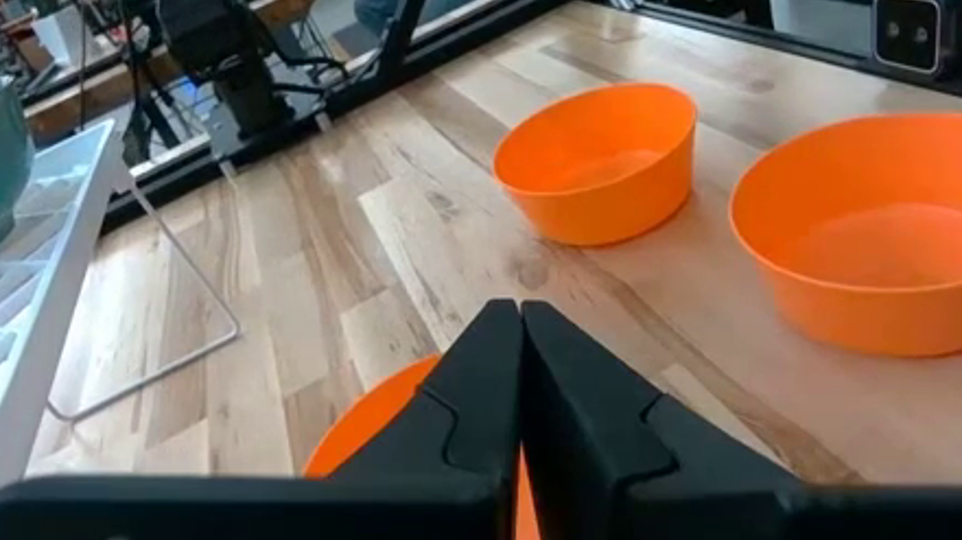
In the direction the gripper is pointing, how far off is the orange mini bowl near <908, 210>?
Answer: 21.2 cm.
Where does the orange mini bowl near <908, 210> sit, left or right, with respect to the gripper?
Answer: Right.
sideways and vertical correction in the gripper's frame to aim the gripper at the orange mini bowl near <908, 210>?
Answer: 19.5 cm to the right, 5.4 cm down.
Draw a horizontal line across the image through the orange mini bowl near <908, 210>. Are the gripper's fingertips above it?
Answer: No.
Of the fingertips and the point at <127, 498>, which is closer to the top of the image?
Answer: The fingertips.
